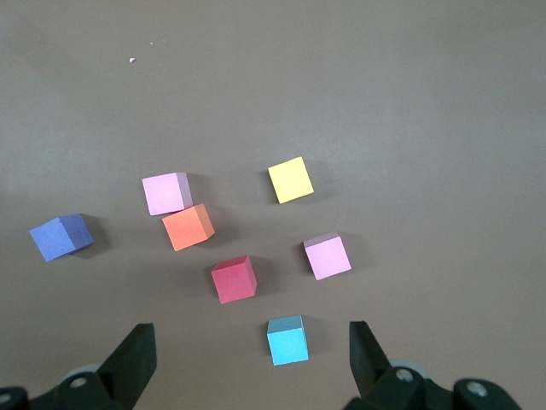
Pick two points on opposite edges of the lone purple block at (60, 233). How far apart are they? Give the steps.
Physical size ≈ 6.3 cm
Edges: (54, 218), (69, 253)
Apparent size = √((69 - 54)² + (253 - 218)²) = 38 px
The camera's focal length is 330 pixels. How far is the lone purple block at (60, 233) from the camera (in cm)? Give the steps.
Depth = focal length · physical size / apparent size = 330 · 6.3 / 38 = 54.7 cm
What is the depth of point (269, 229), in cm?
60.7
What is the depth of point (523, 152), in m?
0.578
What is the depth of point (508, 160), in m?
0.579
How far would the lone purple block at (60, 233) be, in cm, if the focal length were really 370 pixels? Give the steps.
Depth = focal length · physical size / apparent size = 370 · 6.3 / 38 = 61.3 cm
